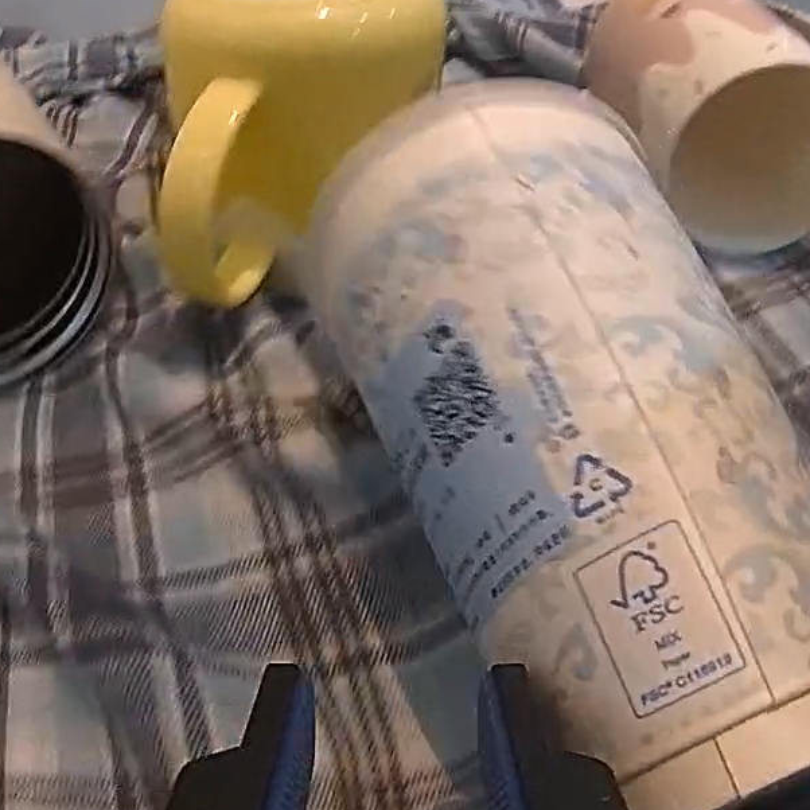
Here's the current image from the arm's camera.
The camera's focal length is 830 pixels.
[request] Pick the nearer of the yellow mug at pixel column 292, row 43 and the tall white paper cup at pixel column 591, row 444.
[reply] The tall white paper cup
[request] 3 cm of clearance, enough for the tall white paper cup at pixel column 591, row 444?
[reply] No
